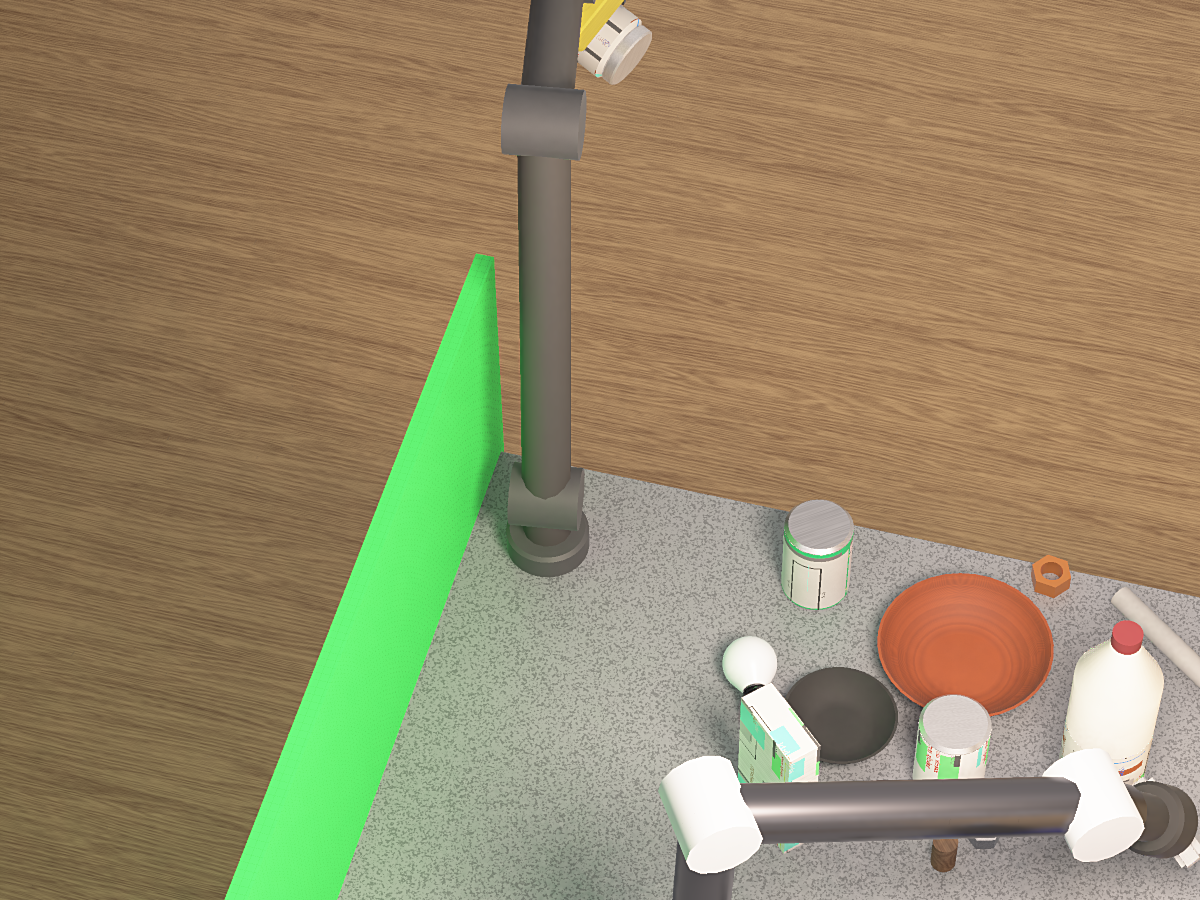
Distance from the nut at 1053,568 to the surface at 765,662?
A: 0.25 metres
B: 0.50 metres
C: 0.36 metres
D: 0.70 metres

C

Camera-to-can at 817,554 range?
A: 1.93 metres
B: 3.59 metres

B

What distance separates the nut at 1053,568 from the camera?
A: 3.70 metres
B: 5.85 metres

A

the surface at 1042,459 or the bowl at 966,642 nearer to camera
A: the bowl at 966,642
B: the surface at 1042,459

A

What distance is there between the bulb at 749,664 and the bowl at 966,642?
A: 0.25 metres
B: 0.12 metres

A

